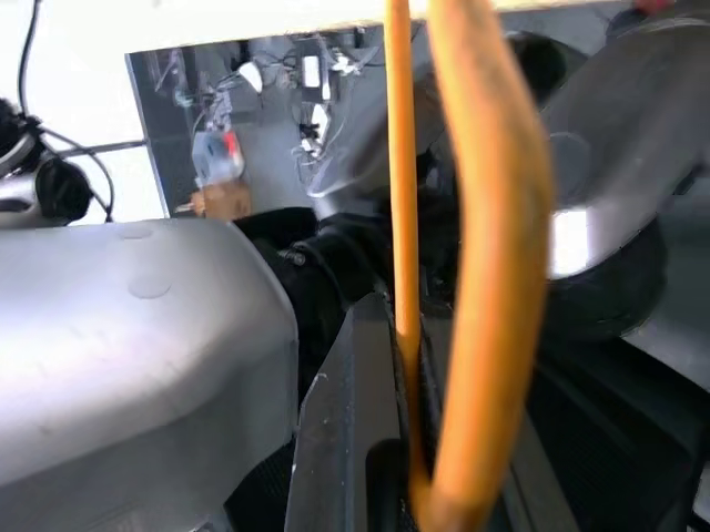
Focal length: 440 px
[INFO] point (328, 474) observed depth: 59 mm
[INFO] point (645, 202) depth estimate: 223 mm
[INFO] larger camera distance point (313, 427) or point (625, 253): Point (625, 253)
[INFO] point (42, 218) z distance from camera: 400 mm
